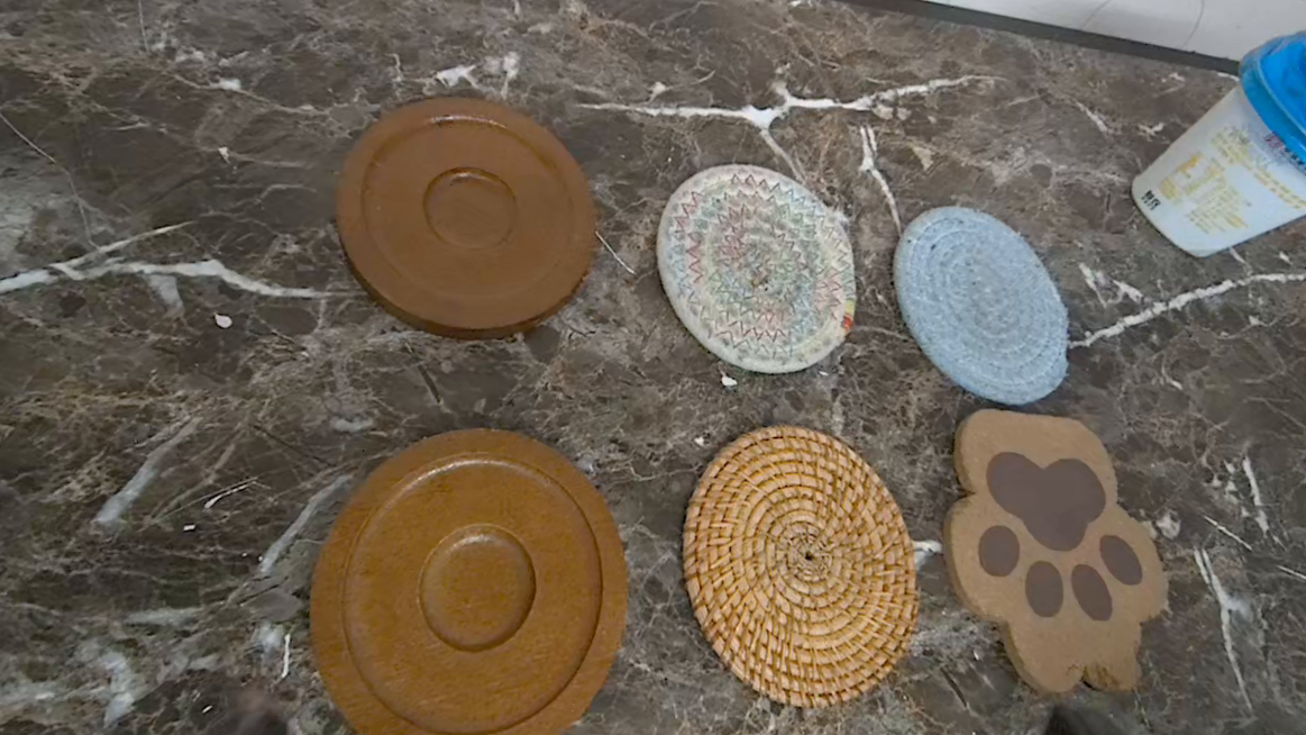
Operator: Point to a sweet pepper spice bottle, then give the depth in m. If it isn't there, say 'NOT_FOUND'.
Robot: NOT_FOUND
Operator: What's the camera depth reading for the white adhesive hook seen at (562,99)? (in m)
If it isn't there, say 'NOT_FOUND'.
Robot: NOT_FOUND
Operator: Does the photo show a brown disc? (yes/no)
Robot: yes
